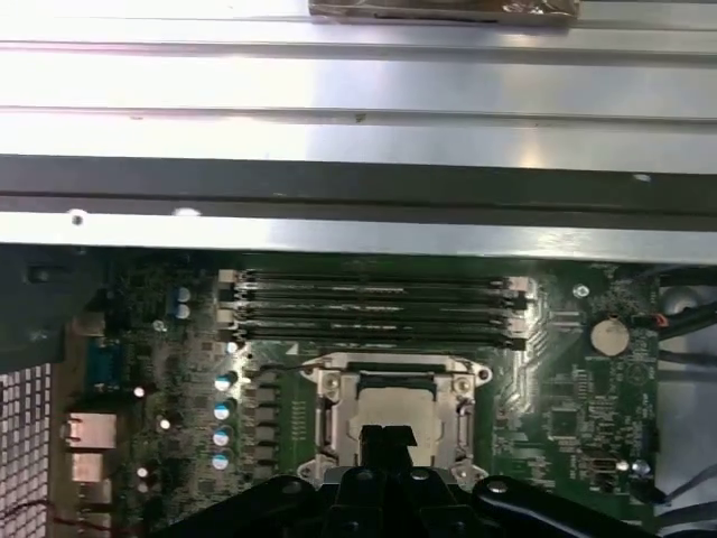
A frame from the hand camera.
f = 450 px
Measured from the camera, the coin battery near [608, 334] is 23.6 centimetres away.
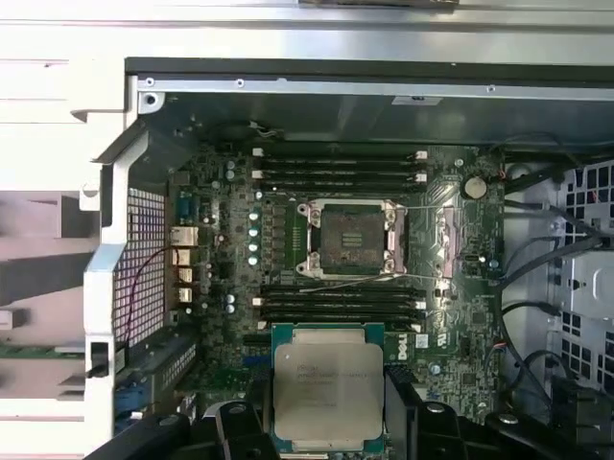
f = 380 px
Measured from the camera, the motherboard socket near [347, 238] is 35.6 centimetres away.
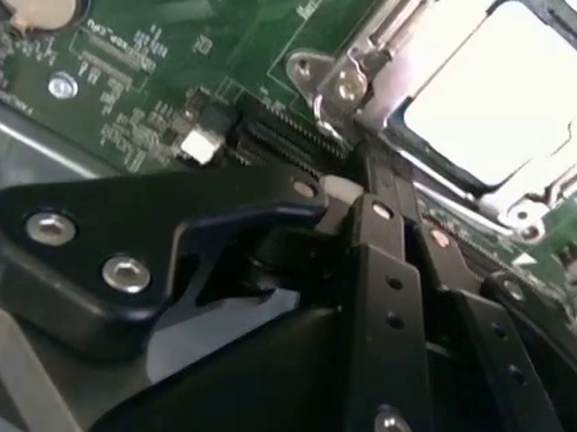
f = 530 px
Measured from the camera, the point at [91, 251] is 7.6 centimetres away.
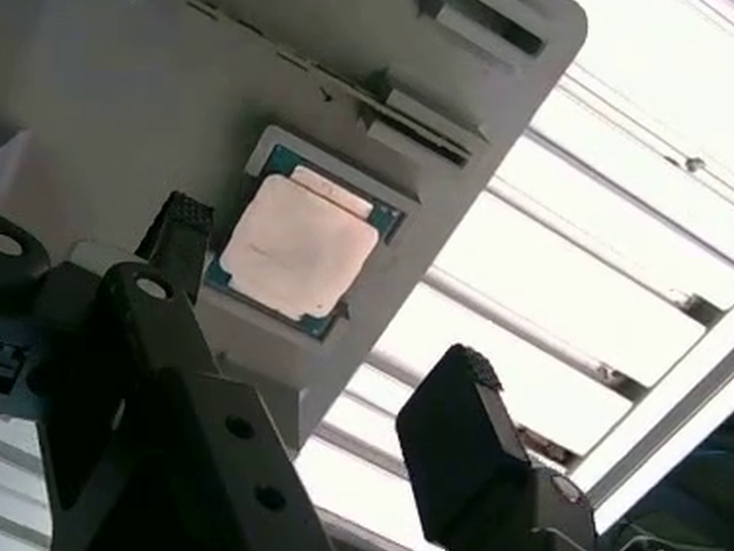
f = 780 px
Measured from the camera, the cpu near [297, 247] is 25.7 centimetres away.
